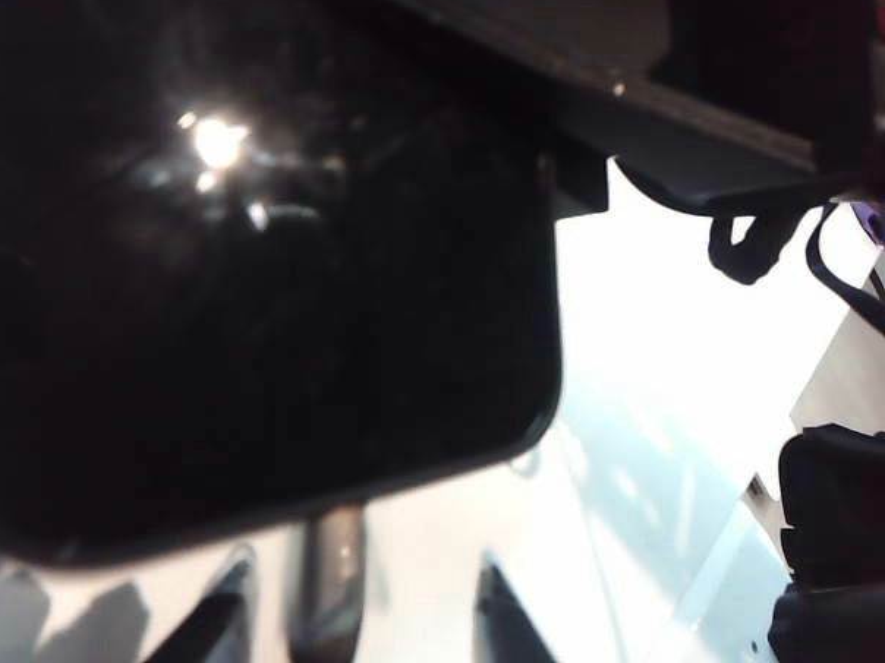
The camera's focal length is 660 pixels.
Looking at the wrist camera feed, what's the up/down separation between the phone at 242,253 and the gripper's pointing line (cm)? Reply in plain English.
A correction of 4.9 centimeters up.

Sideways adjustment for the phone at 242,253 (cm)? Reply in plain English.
Looks like 1.2 centimeters to the left.

